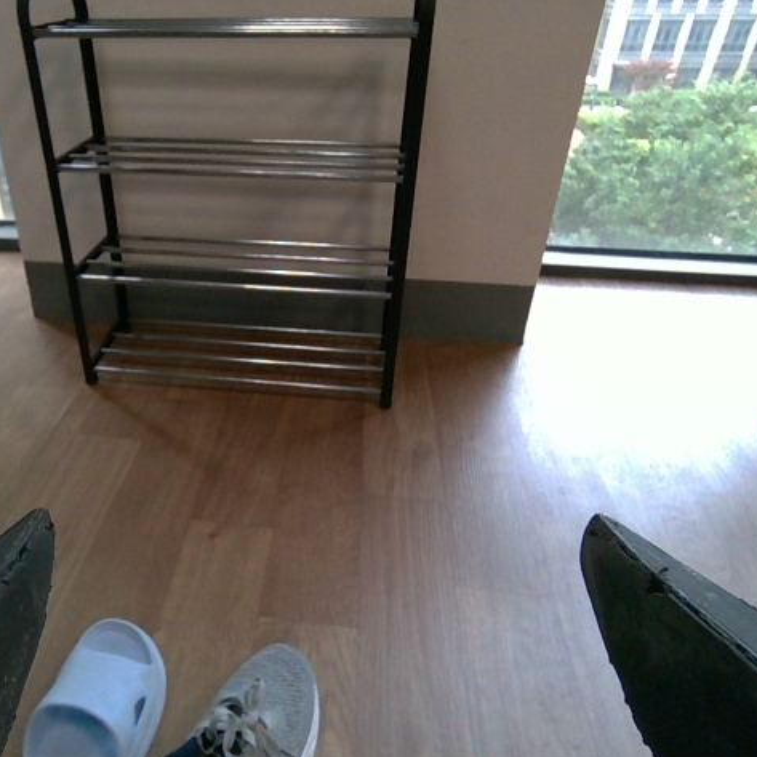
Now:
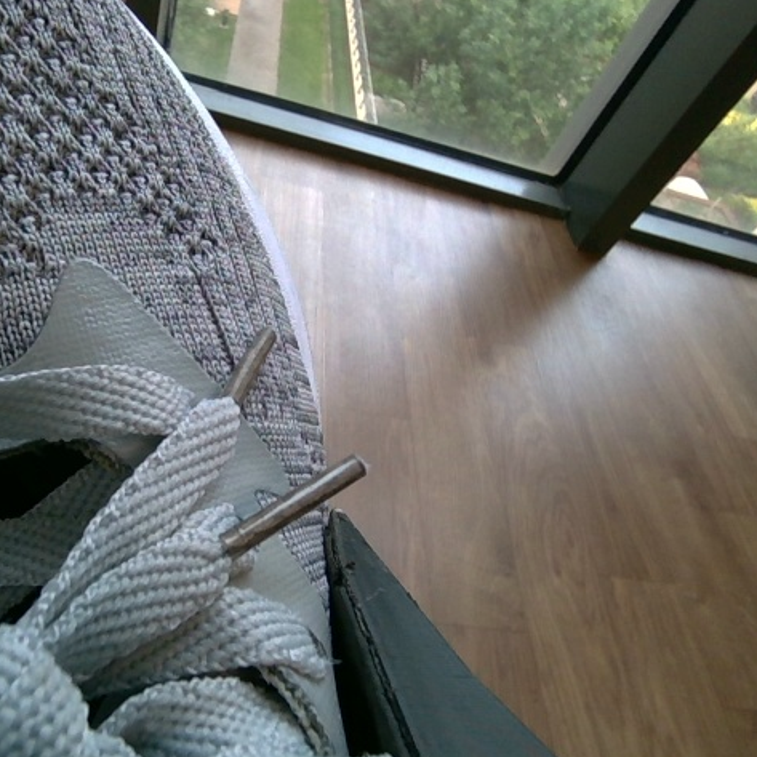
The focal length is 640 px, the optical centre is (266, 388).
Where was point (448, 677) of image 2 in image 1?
on the gripper
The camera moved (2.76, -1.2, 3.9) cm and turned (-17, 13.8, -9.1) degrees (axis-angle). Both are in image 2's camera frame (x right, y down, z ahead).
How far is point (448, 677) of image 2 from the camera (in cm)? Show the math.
Same point in image 1: it moves with the camera, so can't triangulate
Depth by eye ≈ 6.6 cm
